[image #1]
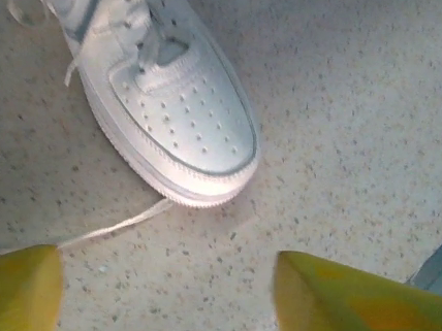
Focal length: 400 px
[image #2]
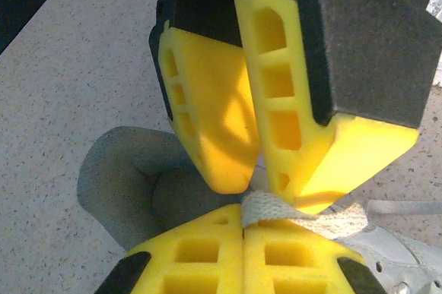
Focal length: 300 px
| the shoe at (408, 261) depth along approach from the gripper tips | 1.9cm. |
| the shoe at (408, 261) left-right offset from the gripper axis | Right 7.1cm. |
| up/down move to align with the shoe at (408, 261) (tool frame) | Down 4.1cm. |
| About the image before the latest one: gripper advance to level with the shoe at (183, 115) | 12.7cm. |
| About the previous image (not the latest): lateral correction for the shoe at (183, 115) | Right 0.8cm. |
